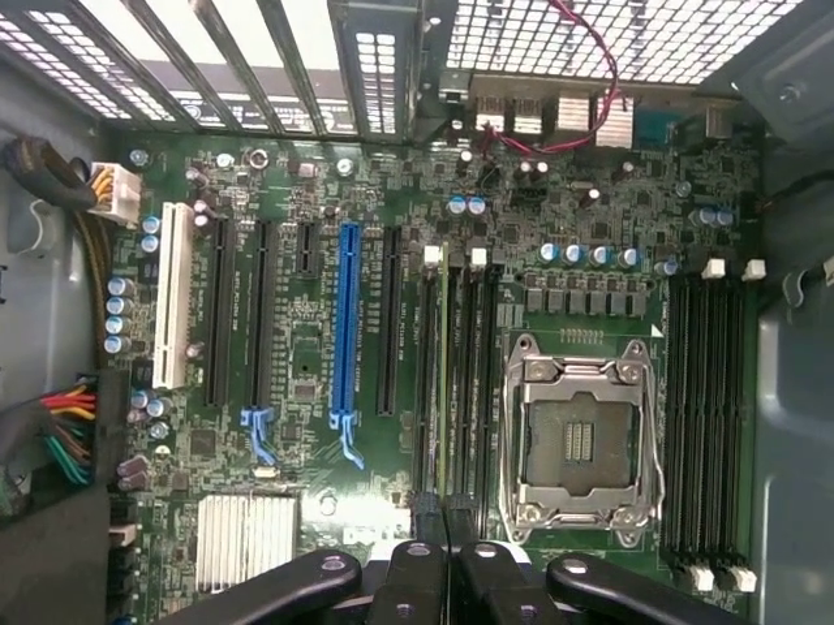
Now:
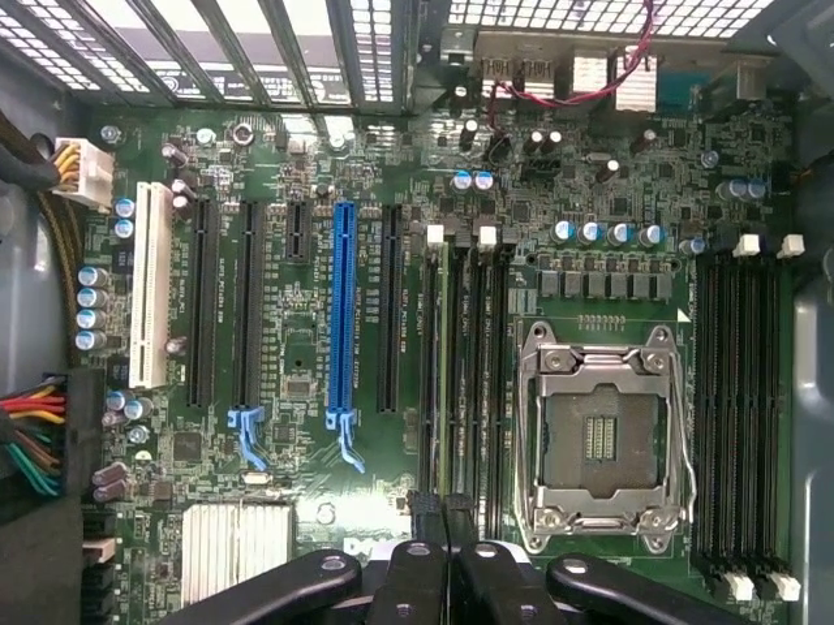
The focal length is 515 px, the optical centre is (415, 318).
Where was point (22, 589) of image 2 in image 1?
[61, 564]
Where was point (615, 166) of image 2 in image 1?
[596, 194]
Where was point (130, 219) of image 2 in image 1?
[156, 235]
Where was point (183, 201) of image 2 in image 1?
[203, 220]
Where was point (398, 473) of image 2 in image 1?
[394, 469]
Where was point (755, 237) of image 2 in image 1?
[721, 262]
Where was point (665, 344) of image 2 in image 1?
[639, 357]
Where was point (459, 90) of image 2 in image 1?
[455, 123]
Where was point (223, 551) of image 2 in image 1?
[234, 538]
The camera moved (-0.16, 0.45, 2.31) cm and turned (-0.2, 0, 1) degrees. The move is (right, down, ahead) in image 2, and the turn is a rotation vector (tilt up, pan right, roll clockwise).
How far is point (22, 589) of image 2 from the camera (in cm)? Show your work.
In image 1: (61, 564)
Lens distortion: small
Without the rotation = (61, 564) rotated by (0.2, 0, -1) degrees = (66, 568)
Disparity in x = 66 - 22 = 44 px
Pixels from centre = 66 - 415 = -349 px
Depth = (focal length * move right - pixels from centre * move ahead) / disparity = (515 * (-0.16) - (-349) * 2.31) / 44 = (-82.4 - (-806.19)) / 44 = 723.79 / 44 = 16.4 cm
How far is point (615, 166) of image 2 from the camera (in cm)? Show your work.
In image 1: (596, 194)
Lens distortion: small
Without the rotation = (596, 194) rotated by (0.2, 0, -1) degrees = (594, 189)
Disparity in y = 189 - 166 = 23 px
Pixels from centre = 189 - 318 = -129 px
Depth = (focal length * move down - pixels from centre * move ahead) / disparity = (515 * 0.45 - (-129) * 2.31) / 23 = (231.75 - (-297.99)) / 23 = 529.74 / 23 = 23.0 cm
